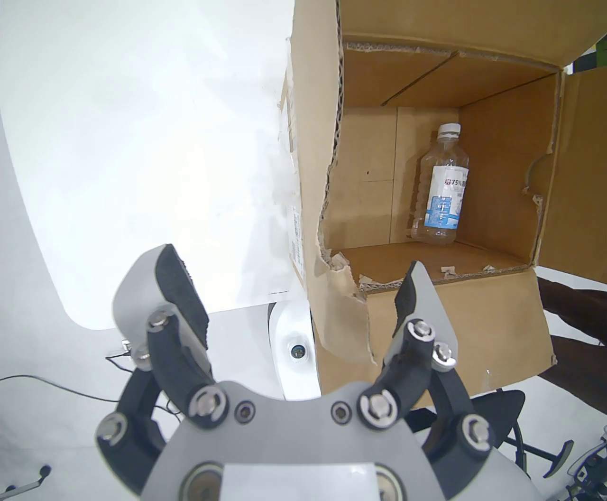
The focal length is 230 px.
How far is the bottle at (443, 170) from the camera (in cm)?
34.6
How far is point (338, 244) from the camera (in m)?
0.39
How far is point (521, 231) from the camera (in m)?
0.29
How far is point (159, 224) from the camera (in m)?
0.34
